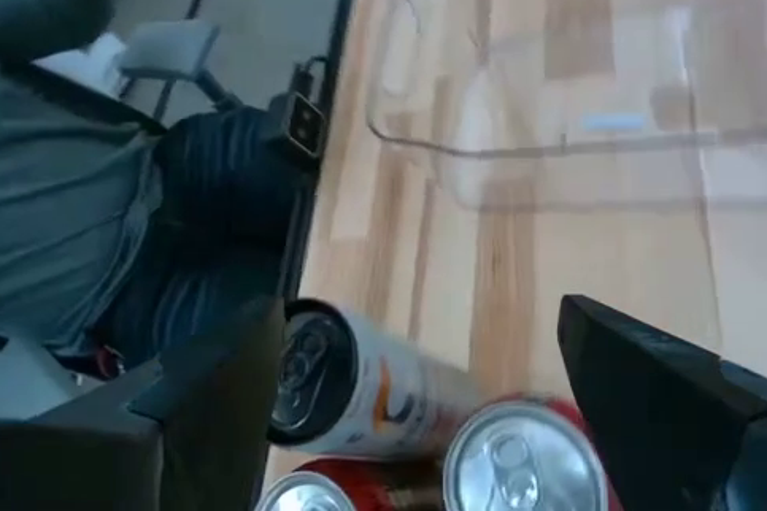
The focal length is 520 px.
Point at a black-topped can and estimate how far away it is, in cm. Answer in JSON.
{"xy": [375, 402], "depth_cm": 19.0}
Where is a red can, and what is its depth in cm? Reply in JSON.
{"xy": [337, 486], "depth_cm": 20.0}
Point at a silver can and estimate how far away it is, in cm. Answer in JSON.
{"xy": [523, 465], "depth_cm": 17.3}
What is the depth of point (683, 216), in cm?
29.6
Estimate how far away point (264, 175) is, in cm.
49.7
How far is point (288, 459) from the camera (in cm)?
35.6
